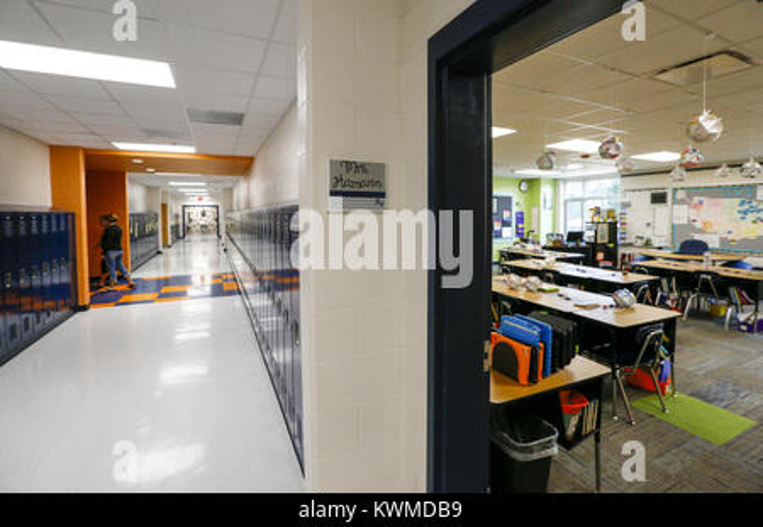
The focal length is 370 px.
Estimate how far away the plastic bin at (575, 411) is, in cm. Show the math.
Endpoints: (564, 390), (571, 439)
True span ≈ 29.2 cm
Span in the image = √((571 - 564)² + (439 - 390)²) = 49 px
Depth = focal length · true span / span in the image = 370 · 29.2 / 49 = 220.5 cm
